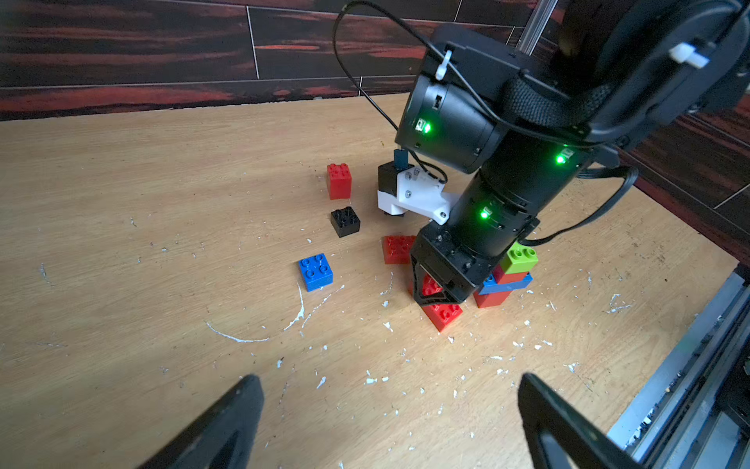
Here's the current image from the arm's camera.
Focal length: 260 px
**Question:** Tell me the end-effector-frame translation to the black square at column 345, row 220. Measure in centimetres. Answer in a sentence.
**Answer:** The TCP reaches the black square at column 345, row 220 after a tool-frame translation of 5.1 cm to the left, 5.8 cm down and 27.0 cm forward.

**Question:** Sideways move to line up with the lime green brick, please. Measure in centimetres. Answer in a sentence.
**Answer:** It comes to 14.4 cm to the right.

